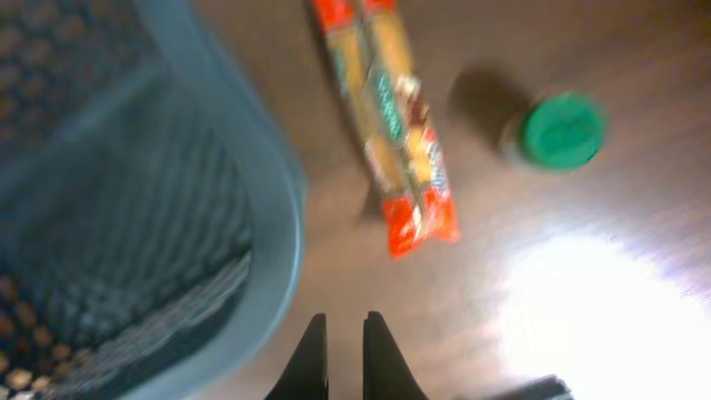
- depth of the spot at pixel x=550, y=319: 40.8 centimeters
- the spot at pixel x=113, y=187 camera depth: 41.8 centimeters
- lens-to-spot at pixel x=221, y=247 distance: 41.7 centimeters
- range to the spot at pixel x=119, y=28: 39.2 centimeters
